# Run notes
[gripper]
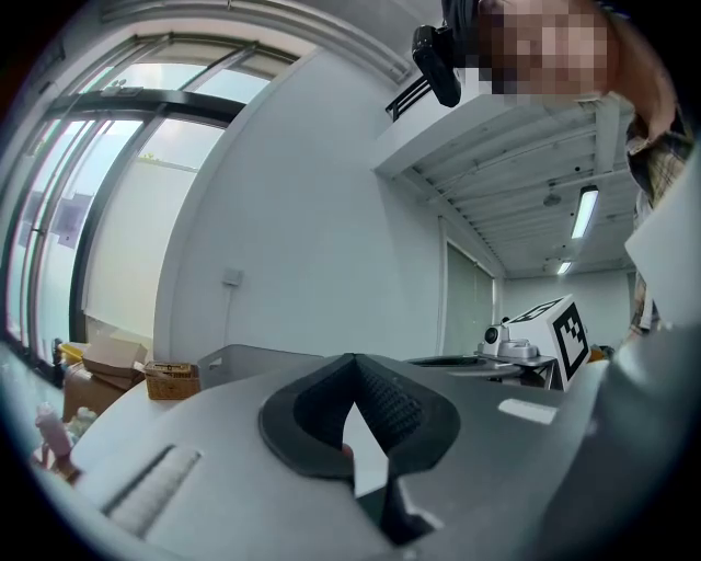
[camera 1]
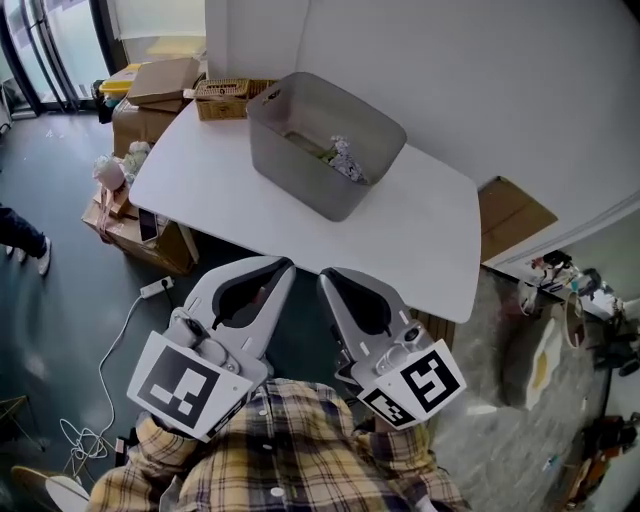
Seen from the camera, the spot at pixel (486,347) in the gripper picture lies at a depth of 0.160 meters.
